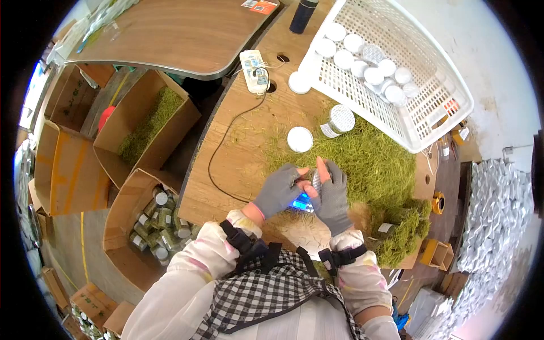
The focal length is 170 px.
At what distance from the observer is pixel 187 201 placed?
0.476 meters

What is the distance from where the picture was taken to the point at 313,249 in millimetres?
559

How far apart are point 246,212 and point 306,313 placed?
22.0cm

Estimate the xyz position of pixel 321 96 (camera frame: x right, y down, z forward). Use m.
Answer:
(0.151, -0.294, 0.598)

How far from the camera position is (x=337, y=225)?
1.209ft

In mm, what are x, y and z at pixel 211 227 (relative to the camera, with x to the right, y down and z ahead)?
(-137, 105, 313)

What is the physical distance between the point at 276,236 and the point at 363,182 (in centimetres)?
35.6

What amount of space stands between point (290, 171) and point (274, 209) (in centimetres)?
8.5

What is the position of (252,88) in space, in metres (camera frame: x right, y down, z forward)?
(-0.093, -0.280, 0.512)

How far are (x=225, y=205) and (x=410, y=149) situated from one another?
0.695 meters

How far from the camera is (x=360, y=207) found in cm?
60.9

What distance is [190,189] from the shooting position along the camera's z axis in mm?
479

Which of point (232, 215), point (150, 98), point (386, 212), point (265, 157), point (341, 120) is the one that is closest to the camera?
point (232, 215)

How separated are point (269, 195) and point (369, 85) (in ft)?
2.102

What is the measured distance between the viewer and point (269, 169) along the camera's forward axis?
53.6 centimetres

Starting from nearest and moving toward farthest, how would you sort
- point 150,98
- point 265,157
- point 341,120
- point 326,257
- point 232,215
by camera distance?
1. point 232,215
2. point 326,257
3. point 341,120
4. point 265,157
5. point 150,98

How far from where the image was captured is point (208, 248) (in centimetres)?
28.2

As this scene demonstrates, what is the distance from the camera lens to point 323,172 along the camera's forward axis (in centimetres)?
39.4

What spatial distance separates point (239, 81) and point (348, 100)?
14.55 inches

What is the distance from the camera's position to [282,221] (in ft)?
1.770

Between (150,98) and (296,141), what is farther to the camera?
(150,98)

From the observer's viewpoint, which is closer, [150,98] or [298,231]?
[298,231]

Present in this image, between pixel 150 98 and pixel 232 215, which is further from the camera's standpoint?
pixel 150 98
